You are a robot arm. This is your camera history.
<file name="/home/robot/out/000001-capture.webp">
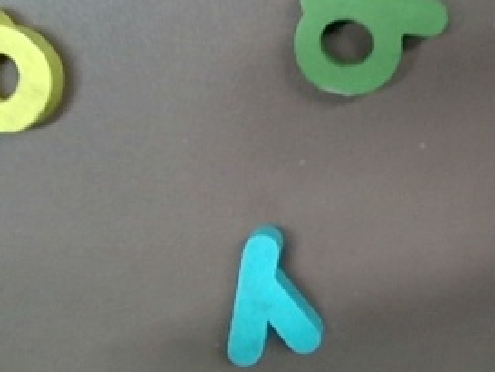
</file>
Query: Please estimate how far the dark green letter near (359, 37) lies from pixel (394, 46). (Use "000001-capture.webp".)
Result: 0.011 m.
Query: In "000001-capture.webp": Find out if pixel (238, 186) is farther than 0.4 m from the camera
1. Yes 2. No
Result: 2
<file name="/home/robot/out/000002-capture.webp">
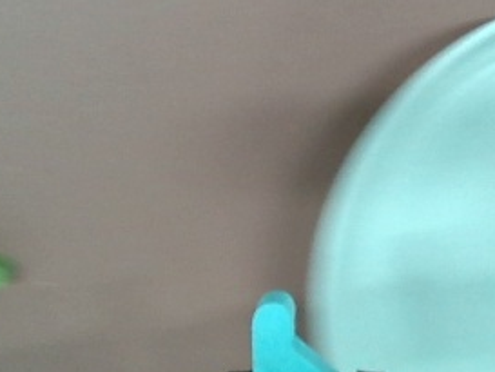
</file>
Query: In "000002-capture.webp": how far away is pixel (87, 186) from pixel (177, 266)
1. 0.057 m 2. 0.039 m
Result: 2
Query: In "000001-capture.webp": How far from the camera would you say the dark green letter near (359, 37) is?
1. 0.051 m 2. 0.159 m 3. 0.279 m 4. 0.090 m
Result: 2
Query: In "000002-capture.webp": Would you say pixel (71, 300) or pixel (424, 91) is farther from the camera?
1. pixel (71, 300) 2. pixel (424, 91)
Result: 1
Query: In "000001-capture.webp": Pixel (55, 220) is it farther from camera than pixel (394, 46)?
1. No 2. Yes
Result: 2
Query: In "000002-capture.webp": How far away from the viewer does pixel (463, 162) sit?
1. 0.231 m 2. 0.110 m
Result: 1
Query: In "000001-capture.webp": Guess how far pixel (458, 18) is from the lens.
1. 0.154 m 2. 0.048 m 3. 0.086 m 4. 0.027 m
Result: 1
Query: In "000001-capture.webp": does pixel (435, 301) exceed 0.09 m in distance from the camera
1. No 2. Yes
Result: 2
